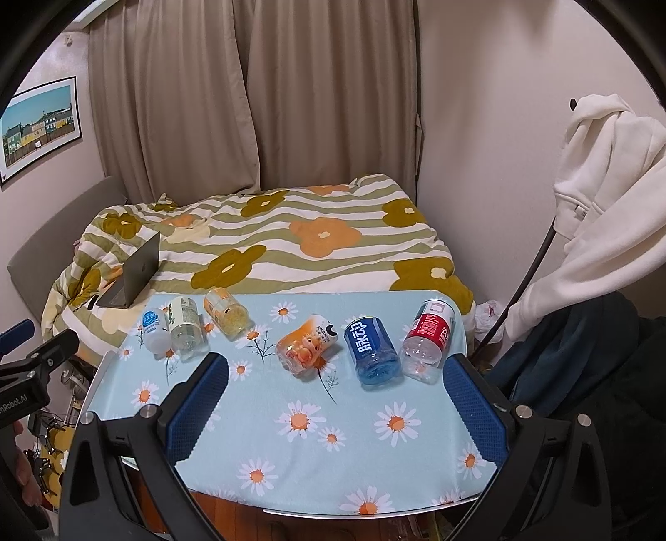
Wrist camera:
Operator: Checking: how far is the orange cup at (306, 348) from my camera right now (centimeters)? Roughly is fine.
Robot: It's about 36 centimetres away.
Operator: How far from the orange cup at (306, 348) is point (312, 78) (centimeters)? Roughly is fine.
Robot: Somewhere around 149 centimetres.
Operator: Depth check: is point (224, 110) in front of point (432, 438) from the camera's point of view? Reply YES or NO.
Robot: NO
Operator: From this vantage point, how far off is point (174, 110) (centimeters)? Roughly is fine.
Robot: Around 110 centimetres.
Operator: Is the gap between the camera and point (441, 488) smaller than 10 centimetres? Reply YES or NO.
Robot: NO
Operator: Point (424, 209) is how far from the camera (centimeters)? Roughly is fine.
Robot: Roughly 140 centimetres from the viewpoint.
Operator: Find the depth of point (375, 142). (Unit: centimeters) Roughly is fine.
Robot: That's 146 centimetres.
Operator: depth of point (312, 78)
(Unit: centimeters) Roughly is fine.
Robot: Somewhere near 112 centimetres.
